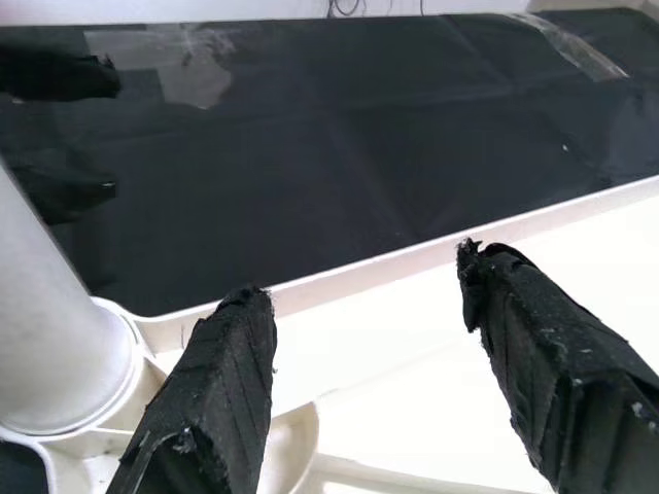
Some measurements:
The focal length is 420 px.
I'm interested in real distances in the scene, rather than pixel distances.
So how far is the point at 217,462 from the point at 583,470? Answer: Looks like 5.7 cm.
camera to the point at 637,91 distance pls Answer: Maybe 59.4 cm.
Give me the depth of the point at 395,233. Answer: It's 27.4 cm away.
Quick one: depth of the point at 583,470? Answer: Close to 6.5 cm.
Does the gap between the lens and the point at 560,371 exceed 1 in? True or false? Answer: True
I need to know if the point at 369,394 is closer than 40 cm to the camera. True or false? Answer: True
